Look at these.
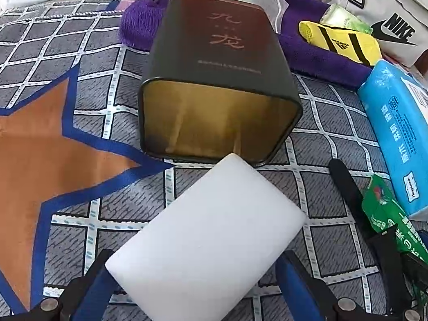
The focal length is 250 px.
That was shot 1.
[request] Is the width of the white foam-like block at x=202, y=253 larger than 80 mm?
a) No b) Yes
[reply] a)
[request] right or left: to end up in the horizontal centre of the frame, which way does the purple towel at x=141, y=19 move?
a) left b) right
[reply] b)
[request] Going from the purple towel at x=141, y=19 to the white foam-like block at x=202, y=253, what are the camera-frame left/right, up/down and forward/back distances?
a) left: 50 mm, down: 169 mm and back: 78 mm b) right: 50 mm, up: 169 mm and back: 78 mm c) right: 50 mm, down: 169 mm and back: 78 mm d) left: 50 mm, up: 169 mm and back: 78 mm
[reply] c)
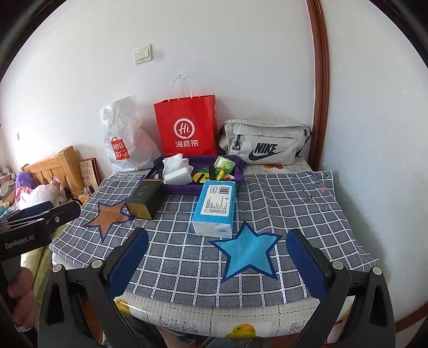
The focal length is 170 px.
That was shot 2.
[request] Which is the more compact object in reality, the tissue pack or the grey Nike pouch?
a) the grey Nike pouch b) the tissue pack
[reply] b)
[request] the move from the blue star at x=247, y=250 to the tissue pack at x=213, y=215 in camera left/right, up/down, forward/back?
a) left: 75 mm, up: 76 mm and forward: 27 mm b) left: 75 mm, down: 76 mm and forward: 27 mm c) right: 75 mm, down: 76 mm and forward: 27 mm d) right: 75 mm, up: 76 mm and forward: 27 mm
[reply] a)
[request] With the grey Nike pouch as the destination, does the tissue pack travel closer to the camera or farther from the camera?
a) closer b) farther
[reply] b)
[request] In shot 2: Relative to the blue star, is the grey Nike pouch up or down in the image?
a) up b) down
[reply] a)
